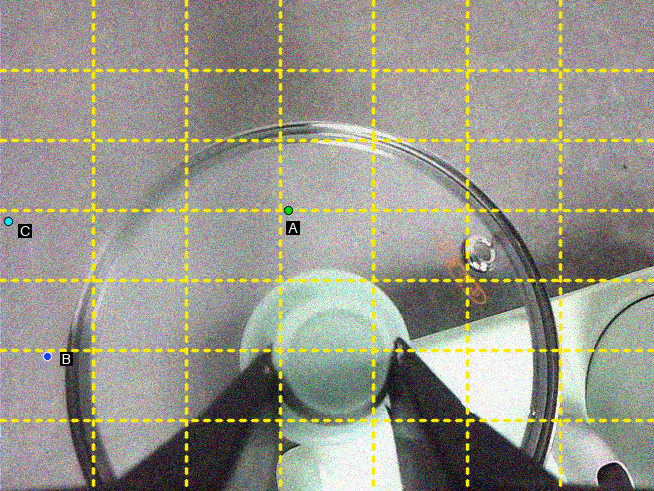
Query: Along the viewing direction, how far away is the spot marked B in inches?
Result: 13 inches
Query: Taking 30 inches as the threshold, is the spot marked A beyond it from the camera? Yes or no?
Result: no
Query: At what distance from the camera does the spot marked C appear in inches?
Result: 14 inches
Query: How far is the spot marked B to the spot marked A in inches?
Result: 8 inches
